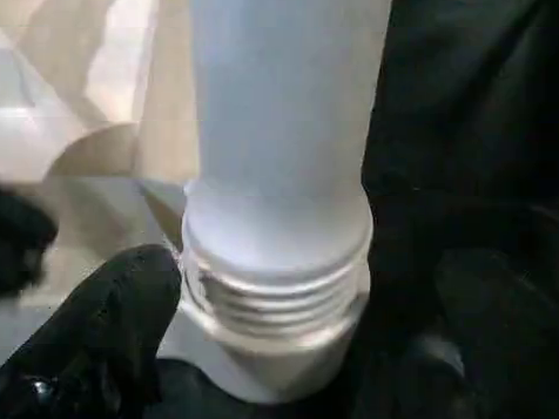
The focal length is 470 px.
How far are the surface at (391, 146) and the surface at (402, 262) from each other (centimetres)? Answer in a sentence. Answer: Measured in 3D, the distance from the surface at (391, 146) to the surface at (402, 262) is 7.7 cm.
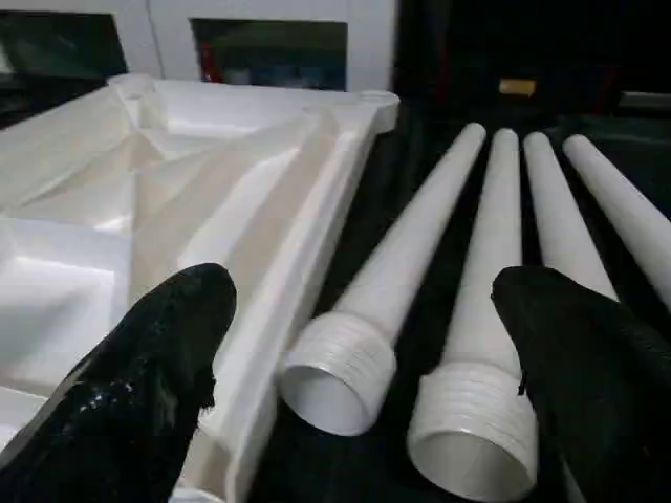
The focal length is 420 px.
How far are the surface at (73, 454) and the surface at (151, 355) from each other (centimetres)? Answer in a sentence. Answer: Measured in 3D, the distance from the surface at (73, 454) to the surface at (151, 355) is 1.7 cm.
